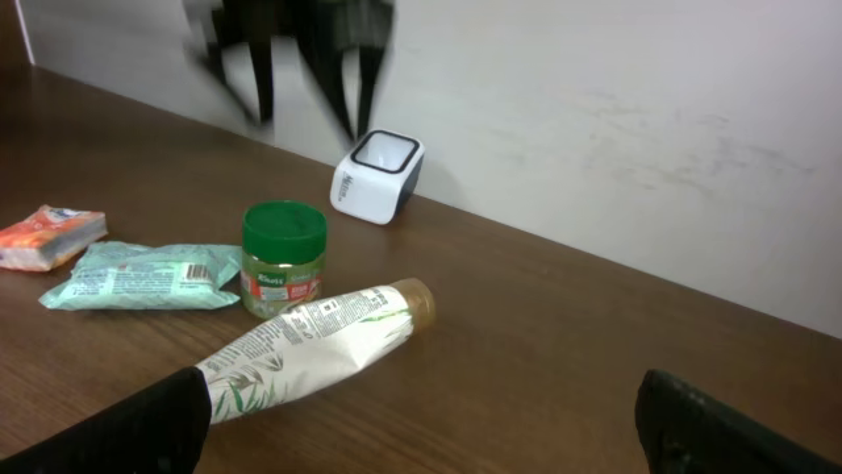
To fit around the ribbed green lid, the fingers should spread 6.1 centimeters.
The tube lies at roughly 30.2 centimeters from the camera.
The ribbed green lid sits 33.3 centimeters from the camera.
